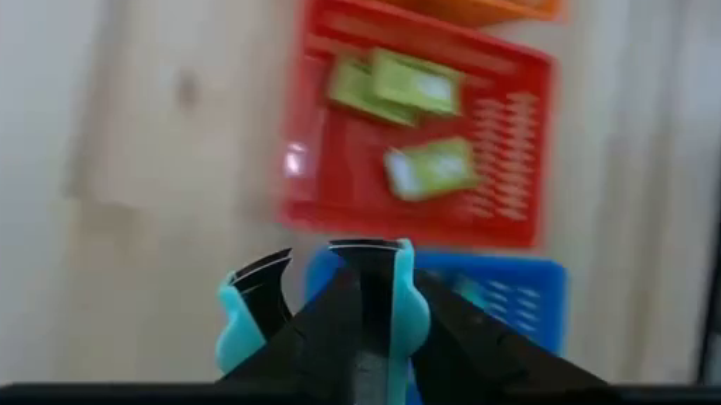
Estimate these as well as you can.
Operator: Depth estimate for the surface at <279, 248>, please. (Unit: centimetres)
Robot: 29.3
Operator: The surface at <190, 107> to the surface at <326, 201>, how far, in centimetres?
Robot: 10.4
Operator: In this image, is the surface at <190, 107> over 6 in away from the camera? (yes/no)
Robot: yes
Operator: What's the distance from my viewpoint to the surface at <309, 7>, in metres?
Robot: 0.255
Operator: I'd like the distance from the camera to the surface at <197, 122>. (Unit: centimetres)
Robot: 28.1
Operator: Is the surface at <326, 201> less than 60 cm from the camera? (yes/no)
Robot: yes
